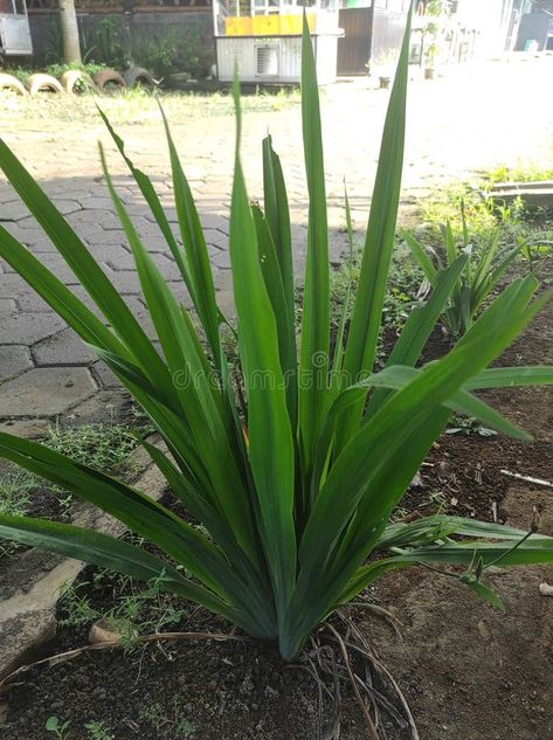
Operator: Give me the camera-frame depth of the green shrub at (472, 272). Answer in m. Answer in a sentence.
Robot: The distance between the lens and the green shrub at (472, 272) is 2.59m.
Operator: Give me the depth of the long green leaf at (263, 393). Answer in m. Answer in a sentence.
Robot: The distance between the lens and the long green leaf at (263, 393) is 1.27m.
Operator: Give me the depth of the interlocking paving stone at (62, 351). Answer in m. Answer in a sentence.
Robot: The distance between the lens and the interlocking paving stone at (62, 351) is 2.68m.
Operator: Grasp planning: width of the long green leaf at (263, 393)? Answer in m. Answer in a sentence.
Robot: The true width of the long green leaf at (263, 393) is 0.05m.
